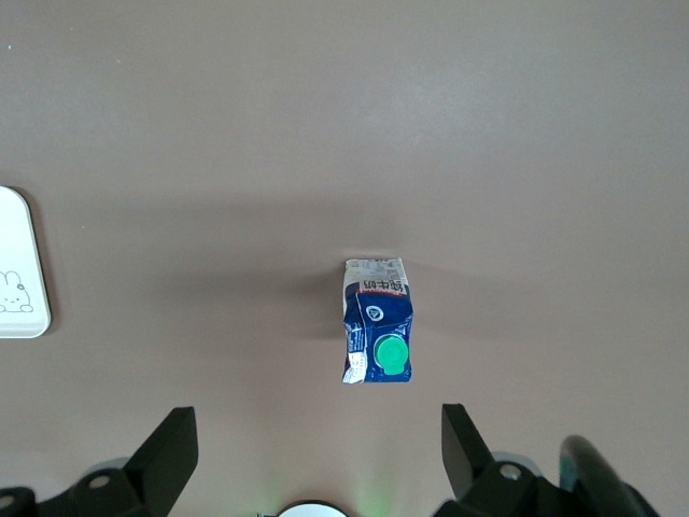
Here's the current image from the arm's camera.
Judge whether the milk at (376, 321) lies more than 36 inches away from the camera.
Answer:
No
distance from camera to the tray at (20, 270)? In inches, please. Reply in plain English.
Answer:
The z-distance from the camera to the tray at (20, 270) is 23.0 inches.
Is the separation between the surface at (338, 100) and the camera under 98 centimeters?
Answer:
Yes
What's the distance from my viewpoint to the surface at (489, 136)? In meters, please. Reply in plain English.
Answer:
The surface at (489, 136) sits 0.521 meters from the camera.
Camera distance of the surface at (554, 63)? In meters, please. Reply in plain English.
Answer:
The estimated depth of the surface at (554, 63) from the camera is 0.496 meters.
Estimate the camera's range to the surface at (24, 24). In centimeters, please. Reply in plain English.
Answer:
The range from the camera to the surface at (24, 24) is 50.6 centimeters.
